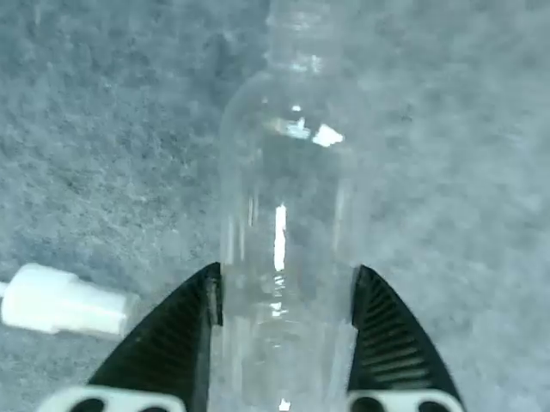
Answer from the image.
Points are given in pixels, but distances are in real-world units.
the point at column 149, row 255 ↔ the point at column 372, row 139 distance:
92 millimeters
the point at column 4, row 263 ↔ the point at column 186, row 218 distance:
74 millimeters
the point at column 482, row 171 ↔ the point at column 169, row 219 distance:
112 millimeters
lens-to-point at column 186, row 218 distance:
141 millimeters
the point at column 149, row 255 camera range:
147 millimeters
the point at column 169, row 219 camera distance:
141 millimeters
